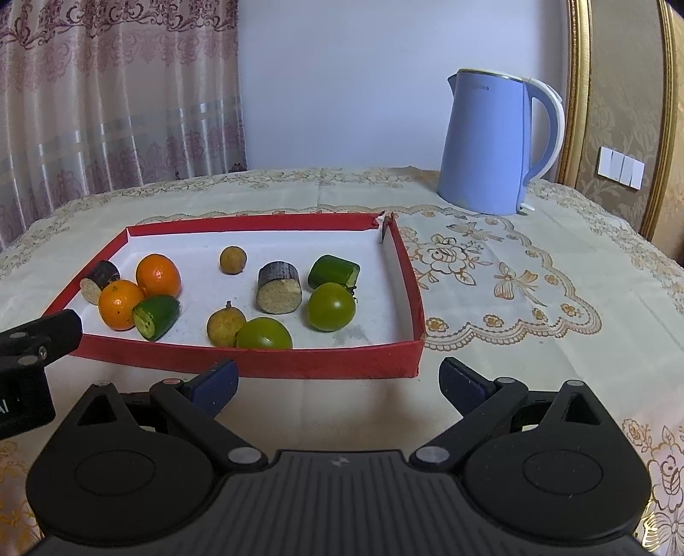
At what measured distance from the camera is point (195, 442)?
0.062m

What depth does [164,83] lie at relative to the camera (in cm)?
82.3

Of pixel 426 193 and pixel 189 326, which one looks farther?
pixel 426 193

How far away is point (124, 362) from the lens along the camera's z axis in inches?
7.61

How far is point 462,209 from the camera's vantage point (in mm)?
465

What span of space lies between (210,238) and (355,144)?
36.17 inches

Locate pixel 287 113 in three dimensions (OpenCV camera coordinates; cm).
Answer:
(-20.5, -67.0, 111.6)

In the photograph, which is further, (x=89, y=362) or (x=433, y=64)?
(x=433, y=64)

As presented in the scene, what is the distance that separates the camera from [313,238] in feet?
1.111

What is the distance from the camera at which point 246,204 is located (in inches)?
18.34

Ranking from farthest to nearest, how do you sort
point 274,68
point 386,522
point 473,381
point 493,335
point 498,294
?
point 274,68 → point 498,294 → point 493,335 → point 473,381 → point 386,522

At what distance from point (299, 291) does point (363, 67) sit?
1.028 m

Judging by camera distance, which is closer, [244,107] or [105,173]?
[105,173]

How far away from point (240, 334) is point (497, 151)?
1.428ft

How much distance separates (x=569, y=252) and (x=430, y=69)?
83.2cm

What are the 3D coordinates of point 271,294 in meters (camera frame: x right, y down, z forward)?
(-0.051, 0.008, 0.238)

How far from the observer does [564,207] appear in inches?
20.28

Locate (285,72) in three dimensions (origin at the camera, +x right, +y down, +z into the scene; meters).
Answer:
(-0.207, -0.813, 1.020)

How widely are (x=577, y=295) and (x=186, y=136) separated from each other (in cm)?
127.3

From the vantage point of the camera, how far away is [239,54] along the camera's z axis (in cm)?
102.3

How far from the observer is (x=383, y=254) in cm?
32.1

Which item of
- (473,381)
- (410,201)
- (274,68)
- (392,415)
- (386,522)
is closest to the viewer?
(386,522)

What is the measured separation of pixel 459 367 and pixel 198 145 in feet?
4.248
